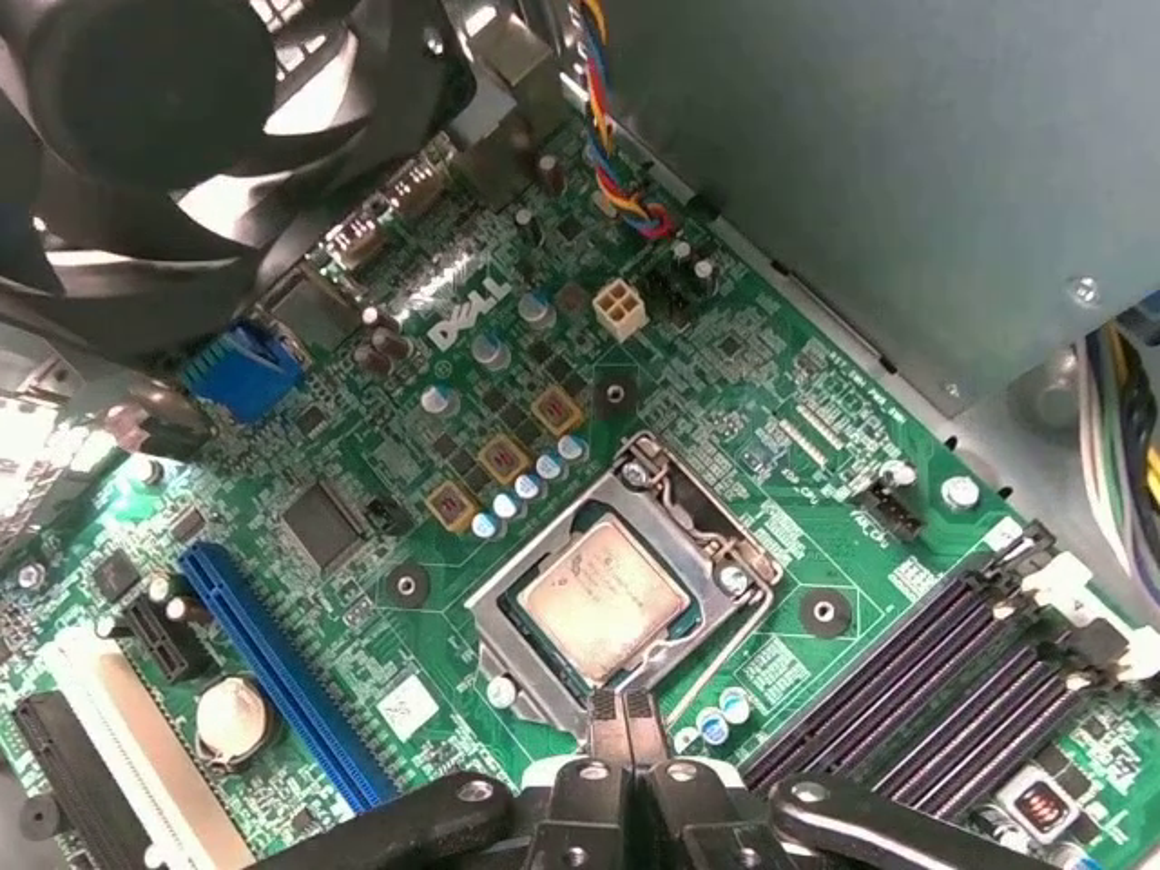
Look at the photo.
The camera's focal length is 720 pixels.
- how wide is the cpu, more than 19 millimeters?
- yes
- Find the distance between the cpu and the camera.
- 176 millimeters
